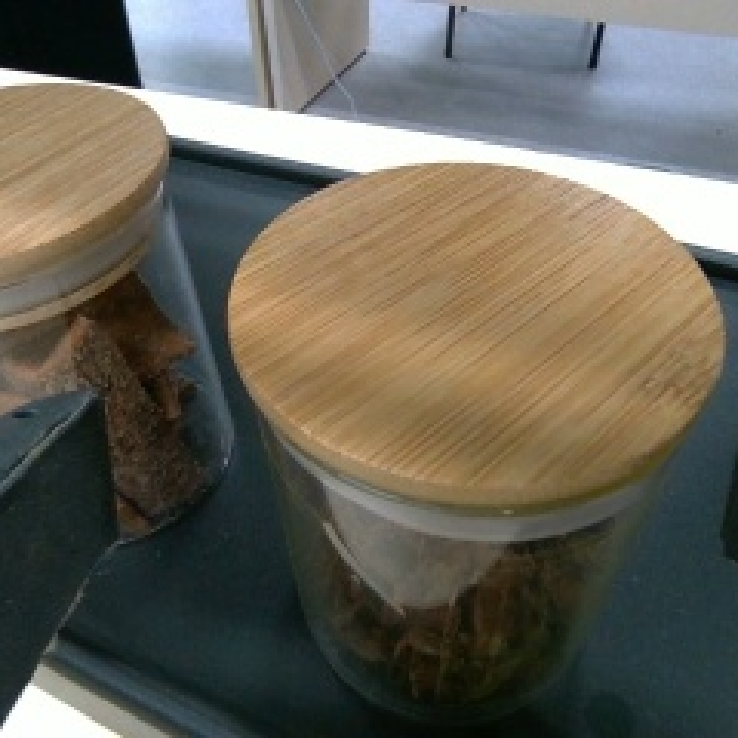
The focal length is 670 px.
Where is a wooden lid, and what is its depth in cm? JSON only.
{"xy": [478, 327], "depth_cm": 8.9}
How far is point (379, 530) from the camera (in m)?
0.086
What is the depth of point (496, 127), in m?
1.694
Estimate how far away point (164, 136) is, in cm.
12.5
